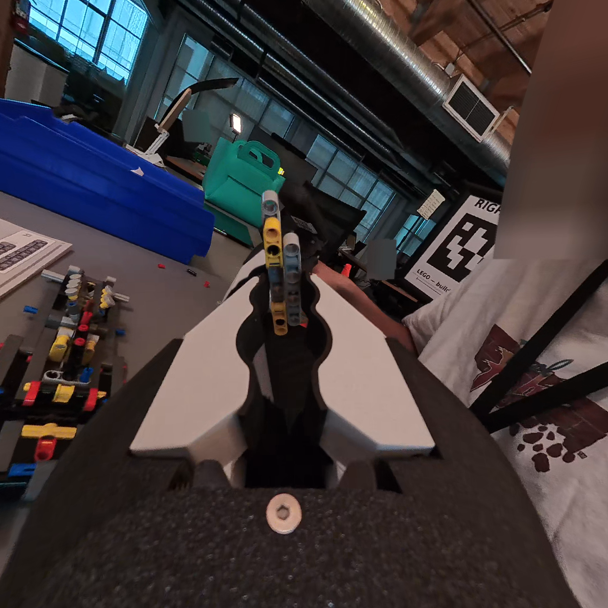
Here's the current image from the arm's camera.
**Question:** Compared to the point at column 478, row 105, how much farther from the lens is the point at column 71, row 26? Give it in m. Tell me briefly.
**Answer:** Roughly 1.29 metres.

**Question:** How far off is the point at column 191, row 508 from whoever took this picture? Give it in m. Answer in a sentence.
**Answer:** It's 0.05 metres away.

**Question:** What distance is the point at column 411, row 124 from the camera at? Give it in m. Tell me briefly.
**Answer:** Maybe 5.14 metres.

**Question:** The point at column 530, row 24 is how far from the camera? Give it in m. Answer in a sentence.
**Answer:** Its depth is about 3.00 metres.

